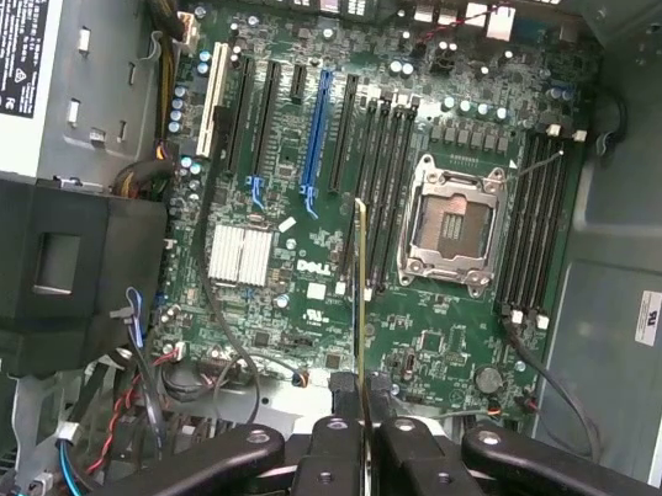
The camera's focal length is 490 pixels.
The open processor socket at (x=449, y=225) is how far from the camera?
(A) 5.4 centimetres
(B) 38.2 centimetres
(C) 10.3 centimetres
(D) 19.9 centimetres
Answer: B
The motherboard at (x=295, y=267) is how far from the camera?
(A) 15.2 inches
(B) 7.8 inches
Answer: A
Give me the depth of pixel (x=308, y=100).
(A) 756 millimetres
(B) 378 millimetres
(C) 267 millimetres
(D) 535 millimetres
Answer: B
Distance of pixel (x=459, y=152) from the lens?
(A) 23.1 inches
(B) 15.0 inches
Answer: B
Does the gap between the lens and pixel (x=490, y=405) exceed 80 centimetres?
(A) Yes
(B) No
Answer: B
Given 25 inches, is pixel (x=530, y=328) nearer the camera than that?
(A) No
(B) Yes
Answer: B
